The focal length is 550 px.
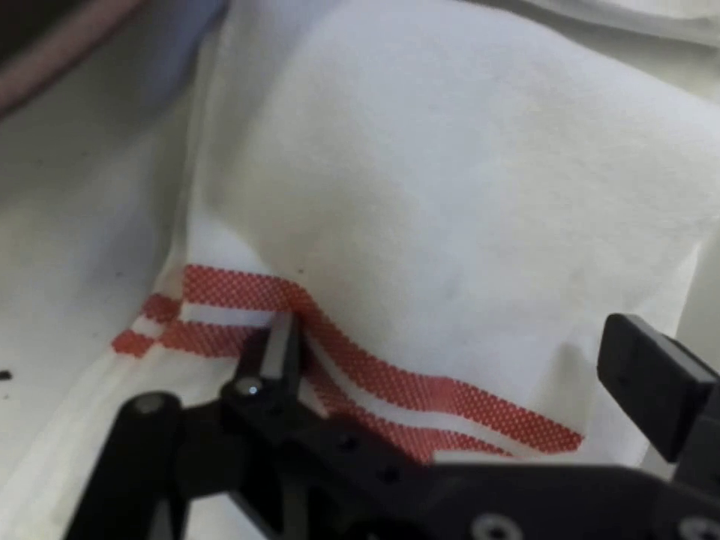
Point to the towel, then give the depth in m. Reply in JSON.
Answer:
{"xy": [464, 194], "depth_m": 0.146}

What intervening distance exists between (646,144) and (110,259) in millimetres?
148

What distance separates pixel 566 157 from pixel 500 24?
38 mm

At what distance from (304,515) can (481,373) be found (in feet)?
0.256

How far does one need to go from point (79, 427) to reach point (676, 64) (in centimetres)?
20.9

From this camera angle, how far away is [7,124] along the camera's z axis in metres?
0.138

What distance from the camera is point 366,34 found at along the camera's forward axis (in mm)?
133

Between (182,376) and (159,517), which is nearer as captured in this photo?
(159,517)

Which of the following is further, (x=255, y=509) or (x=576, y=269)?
(x=576, y=269)

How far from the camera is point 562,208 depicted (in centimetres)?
15.1

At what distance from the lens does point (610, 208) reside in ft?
0.501

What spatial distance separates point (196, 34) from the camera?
0.468ft

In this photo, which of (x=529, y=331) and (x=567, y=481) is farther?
(x=529, y=331)

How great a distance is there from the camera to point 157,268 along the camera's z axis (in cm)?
15.4

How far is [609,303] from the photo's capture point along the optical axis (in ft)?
0.528

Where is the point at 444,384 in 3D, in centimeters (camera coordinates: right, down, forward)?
(2.4, 3.2, 15.6)

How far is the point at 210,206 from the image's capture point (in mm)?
143

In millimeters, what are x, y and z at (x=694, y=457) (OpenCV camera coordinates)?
(55, 31, 92)
